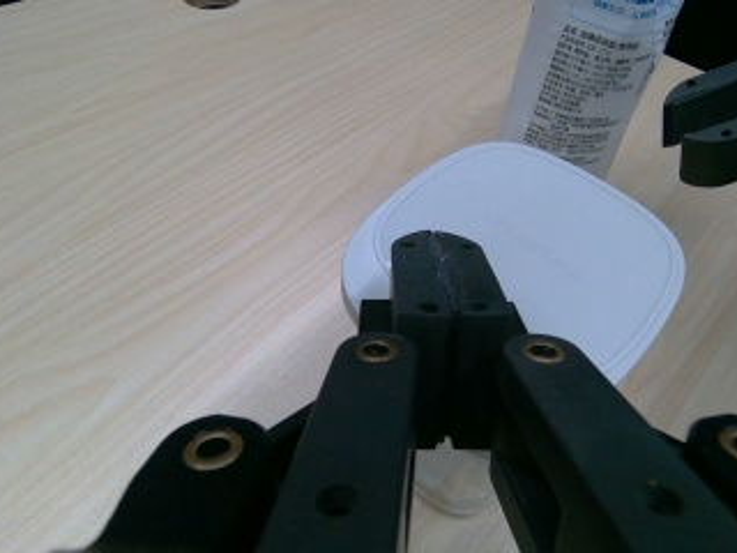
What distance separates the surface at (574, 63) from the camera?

20.8 centimeters

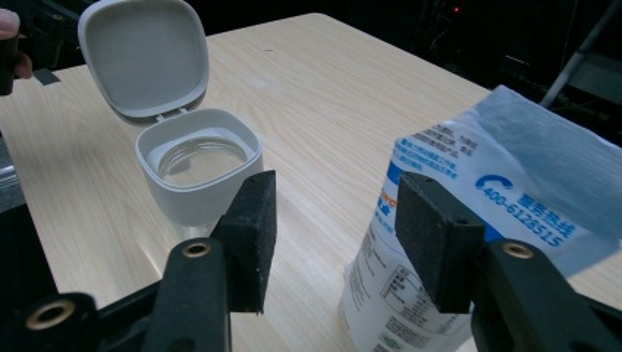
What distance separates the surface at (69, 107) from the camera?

39.8 centimeters

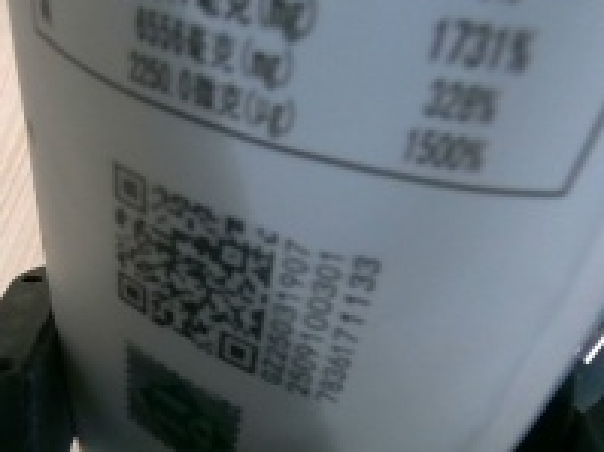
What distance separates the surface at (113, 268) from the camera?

6.4 centimeters

